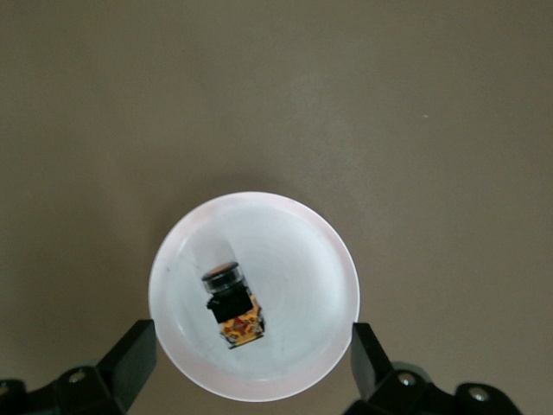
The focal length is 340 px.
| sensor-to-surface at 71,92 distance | 0.315 meters |
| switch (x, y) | Not in this picture |
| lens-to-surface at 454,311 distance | 0.303 meters |
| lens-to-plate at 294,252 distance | 0.304 meters |
